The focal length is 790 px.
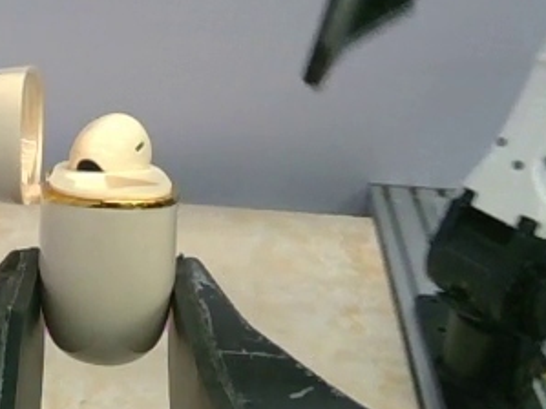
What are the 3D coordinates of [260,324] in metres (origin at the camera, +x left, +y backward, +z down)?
(0.014, -0.692, 0.102)

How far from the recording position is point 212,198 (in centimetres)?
93.1

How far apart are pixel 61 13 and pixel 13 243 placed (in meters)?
0.26

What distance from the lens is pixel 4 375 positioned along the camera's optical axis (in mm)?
90

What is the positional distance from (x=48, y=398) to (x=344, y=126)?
1.505 feet

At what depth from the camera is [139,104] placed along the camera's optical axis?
87.2cm

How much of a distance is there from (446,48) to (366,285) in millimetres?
269

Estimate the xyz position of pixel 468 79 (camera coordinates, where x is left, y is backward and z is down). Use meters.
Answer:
(-0.195, -0.874, -0.131)

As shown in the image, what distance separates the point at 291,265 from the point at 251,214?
0.10 metres

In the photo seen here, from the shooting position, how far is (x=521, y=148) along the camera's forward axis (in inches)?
22.06

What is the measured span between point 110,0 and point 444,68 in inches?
13.95

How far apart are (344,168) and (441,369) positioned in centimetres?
31.9

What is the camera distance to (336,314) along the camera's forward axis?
0.71m

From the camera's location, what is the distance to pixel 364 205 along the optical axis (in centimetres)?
94.2

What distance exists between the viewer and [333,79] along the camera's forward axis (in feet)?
2.85

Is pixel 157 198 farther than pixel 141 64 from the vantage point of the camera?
No

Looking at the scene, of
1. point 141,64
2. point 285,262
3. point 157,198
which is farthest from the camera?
point 141,64

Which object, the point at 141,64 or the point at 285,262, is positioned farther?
the point at 141,64

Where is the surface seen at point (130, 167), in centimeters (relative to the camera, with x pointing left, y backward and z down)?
(2.3, -12.3, -0.6)

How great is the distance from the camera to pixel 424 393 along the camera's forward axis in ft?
2.08

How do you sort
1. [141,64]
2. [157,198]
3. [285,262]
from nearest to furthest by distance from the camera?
[157,198] < [285,262] < [141,64]

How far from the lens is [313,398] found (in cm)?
8.6
